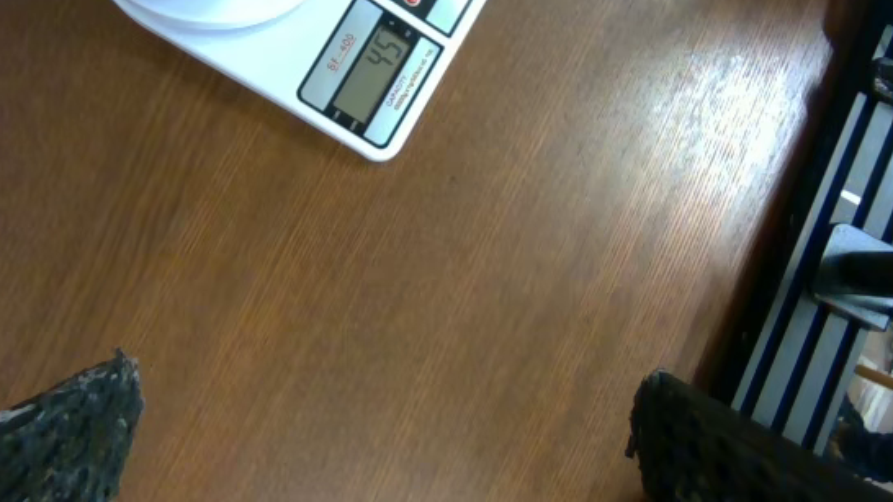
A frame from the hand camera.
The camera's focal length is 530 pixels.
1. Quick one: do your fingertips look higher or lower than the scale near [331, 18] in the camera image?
lower
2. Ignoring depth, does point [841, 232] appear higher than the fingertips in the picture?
yes
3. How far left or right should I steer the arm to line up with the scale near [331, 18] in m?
left: 0.034 metres
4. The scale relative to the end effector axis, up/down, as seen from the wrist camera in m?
up: 0.039 metres
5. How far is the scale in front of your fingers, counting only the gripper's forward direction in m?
0.227 metres
